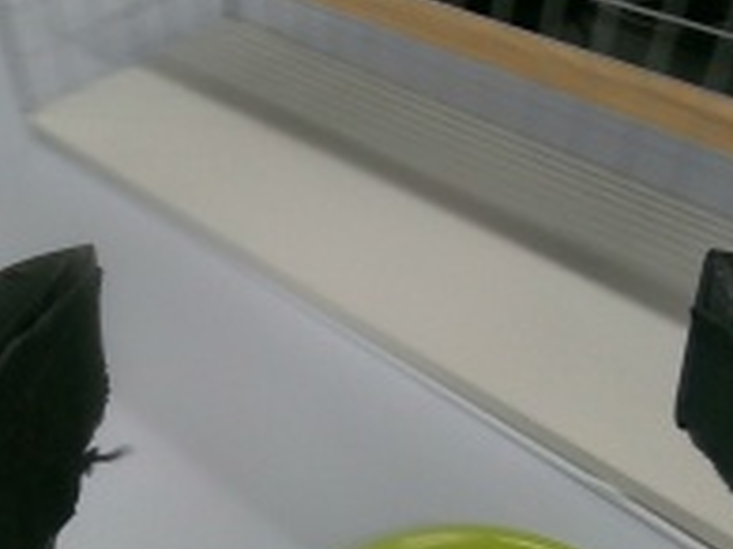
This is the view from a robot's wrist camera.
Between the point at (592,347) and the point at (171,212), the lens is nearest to the point at (592,347).
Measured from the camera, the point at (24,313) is 7.6cm away.
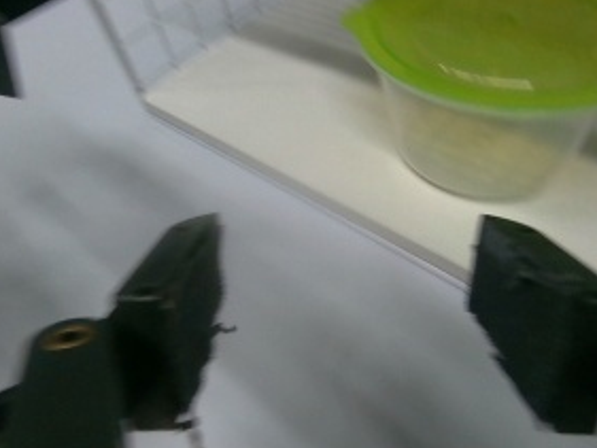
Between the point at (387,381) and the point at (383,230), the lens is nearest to the point at (387,381).
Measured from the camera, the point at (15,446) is 4.9cm away.
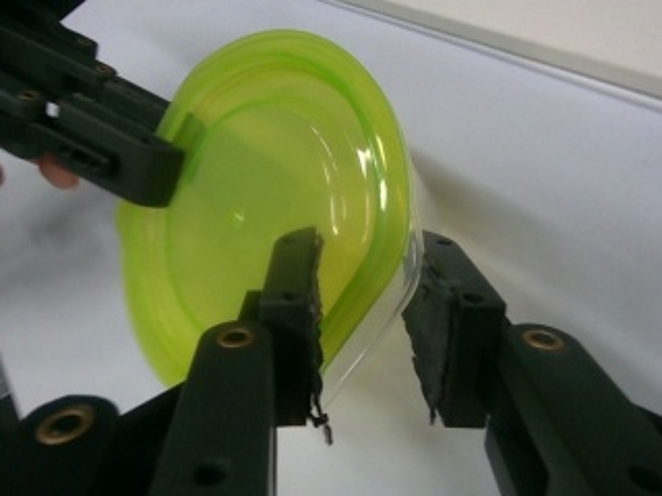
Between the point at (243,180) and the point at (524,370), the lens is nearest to the point at (524,370).
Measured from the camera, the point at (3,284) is 25.2cm away.
